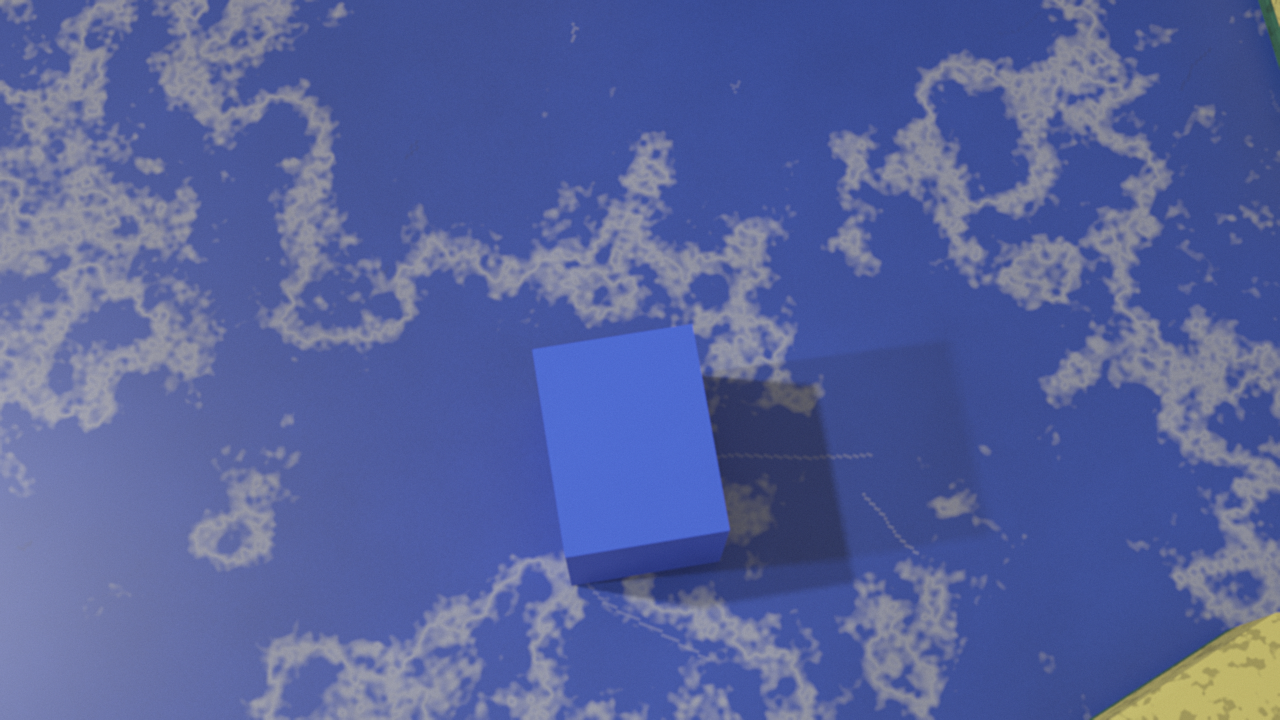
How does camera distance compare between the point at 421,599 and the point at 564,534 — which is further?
the point at 421,599

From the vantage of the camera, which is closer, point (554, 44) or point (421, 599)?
point (421, 599)

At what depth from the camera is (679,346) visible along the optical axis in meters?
0.385

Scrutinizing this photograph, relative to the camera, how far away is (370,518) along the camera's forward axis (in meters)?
0.419

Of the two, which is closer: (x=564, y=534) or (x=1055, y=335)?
(x=564, y=534)

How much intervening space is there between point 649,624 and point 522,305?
83 mm

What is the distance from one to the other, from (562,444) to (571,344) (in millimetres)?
22

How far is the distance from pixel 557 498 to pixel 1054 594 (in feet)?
0.404

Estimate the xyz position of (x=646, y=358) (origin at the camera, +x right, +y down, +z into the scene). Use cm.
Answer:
(0.1, 0.0, 38.4)

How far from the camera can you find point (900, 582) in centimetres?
41.6

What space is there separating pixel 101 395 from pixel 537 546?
0.364 ft

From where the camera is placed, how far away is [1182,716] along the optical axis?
375mm

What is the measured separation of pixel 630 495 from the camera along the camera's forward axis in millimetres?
377

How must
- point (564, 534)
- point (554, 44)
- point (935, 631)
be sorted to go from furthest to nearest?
point (554, 44), point (935, 631), point (564, 534)

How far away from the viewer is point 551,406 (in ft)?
1.252

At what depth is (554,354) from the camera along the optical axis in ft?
1.261

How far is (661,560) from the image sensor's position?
1.313ft

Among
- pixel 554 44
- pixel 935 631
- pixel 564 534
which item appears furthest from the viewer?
pixel 554 44

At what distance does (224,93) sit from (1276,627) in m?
0.278

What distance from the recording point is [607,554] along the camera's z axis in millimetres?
379

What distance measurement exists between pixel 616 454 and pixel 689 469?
16mm

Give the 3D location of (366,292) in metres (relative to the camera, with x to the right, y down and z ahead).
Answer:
(-0.067, -0.016, 0.433)

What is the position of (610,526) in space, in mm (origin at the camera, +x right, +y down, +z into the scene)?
(-6, 35, 375)
